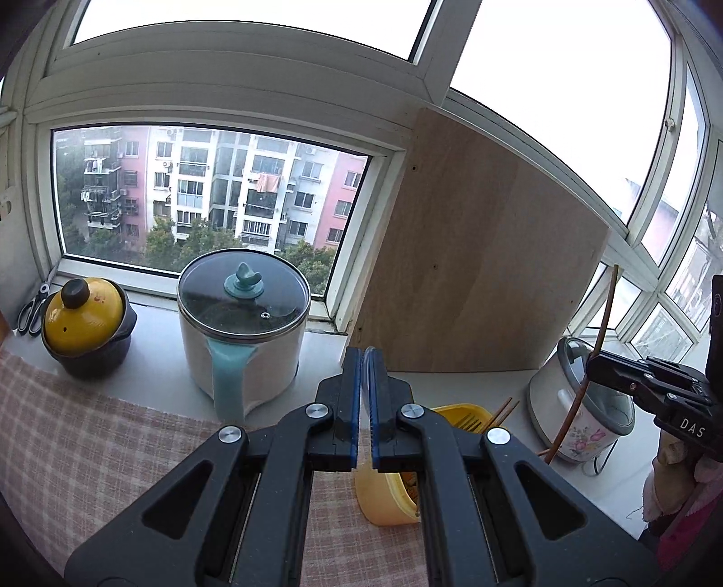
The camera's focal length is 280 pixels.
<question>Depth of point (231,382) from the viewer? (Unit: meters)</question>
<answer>0.234 m.</answer>
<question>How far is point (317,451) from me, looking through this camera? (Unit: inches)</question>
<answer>Approximately 2.6 in.</answer>
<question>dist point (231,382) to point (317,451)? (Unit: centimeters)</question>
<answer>I'd say 20.8 cm.</answer>
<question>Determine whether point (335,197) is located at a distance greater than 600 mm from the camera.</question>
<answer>No</answer>
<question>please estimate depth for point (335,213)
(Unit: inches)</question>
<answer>The depth is 17.9 in.</answer>
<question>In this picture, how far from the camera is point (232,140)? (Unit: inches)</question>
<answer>Estimated at 13.6 in.</answer>
